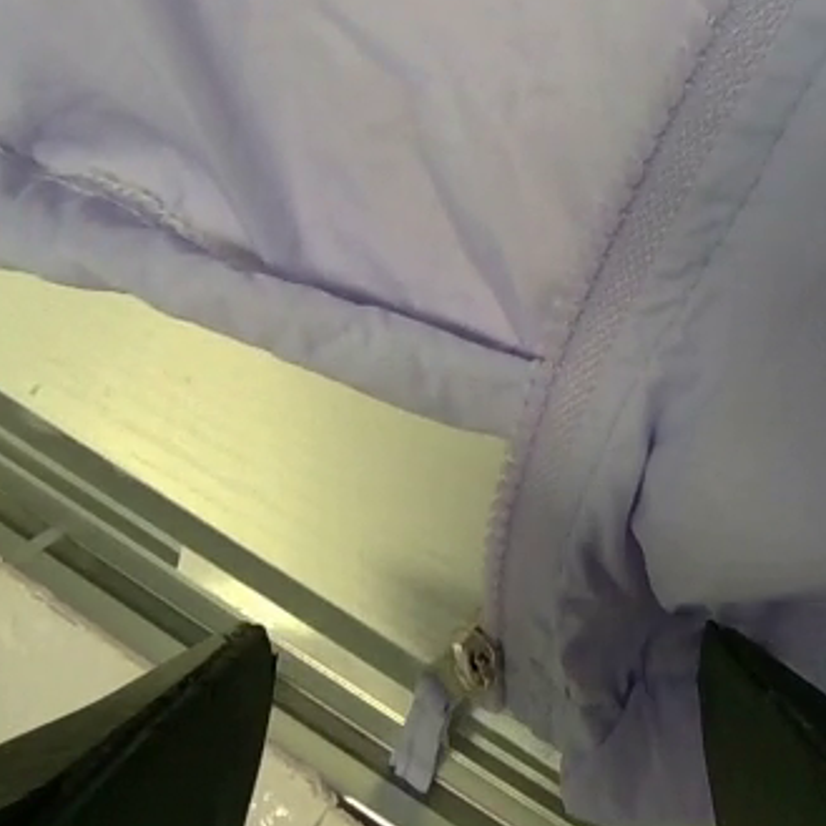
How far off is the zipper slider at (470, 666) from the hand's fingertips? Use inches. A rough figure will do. 1 inch away.
